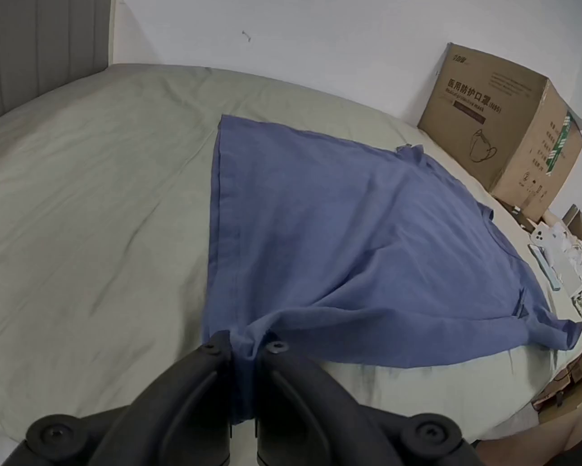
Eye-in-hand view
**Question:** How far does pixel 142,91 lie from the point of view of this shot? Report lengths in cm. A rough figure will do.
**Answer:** about 49 centimeters

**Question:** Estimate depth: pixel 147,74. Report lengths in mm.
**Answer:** about 649 millimeters

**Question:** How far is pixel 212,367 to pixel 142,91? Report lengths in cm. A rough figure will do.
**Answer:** about 67 centimeters

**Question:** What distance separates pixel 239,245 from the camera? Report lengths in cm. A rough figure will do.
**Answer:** about 23 centimeters

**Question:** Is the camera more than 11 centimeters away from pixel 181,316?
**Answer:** yes

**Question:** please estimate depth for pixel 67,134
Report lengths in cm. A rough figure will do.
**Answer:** about 28 centimeters

